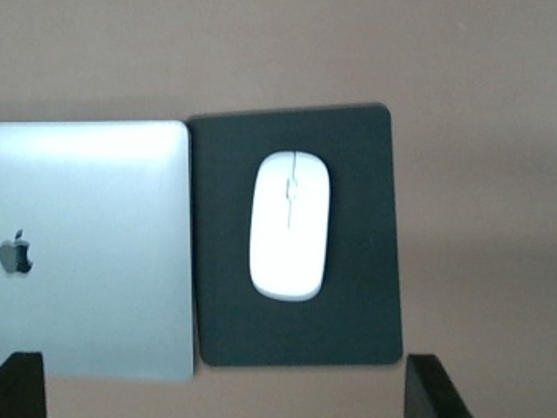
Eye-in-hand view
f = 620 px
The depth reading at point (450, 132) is 0.467 m.
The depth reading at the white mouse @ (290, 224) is 0.471 m.
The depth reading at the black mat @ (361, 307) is 0.495 m.
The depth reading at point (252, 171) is 0.486 m.
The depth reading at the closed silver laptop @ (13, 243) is 0.506 m.
